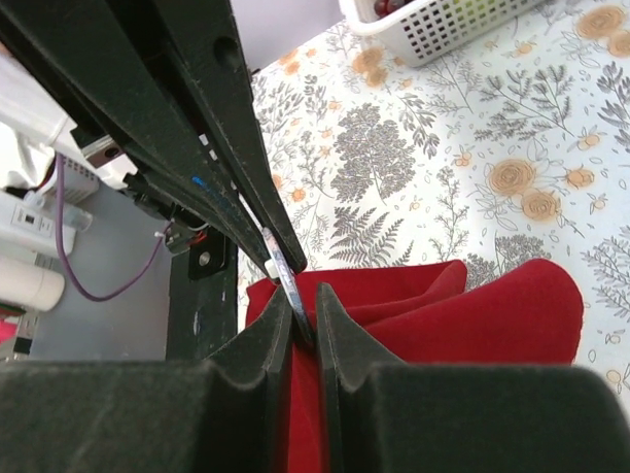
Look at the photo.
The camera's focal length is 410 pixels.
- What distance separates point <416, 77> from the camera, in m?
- Looks like 0.499 m.
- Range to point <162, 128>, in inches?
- Estimated at 4.8 in.
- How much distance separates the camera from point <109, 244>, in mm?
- Estimated at 735 mm.
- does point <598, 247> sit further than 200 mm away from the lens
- yes
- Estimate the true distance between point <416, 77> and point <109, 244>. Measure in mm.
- Best guess: 593 mm.
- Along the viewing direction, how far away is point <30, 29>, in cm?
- Looks like 9.5 cm.
